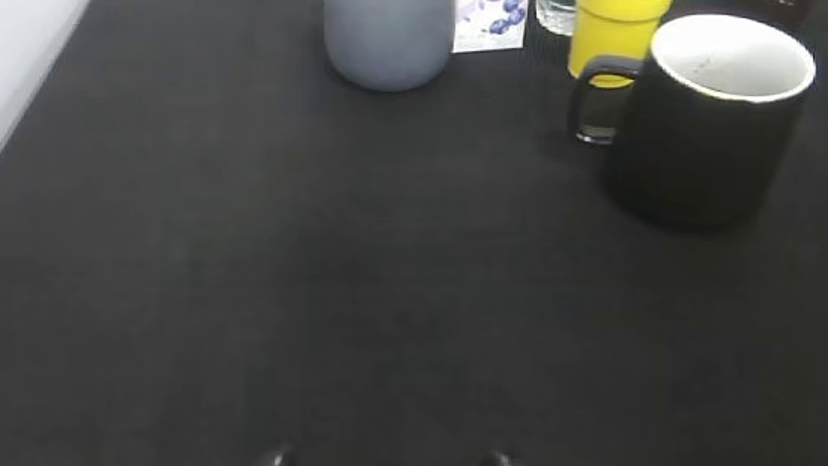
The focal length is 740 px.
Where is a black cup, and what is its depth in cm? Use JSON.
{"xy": [711, 111], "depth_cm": 36.6}
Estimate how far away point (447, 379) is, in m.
0.343
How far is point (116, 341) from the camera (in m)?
0.359
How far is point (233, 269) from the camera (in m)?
0.391
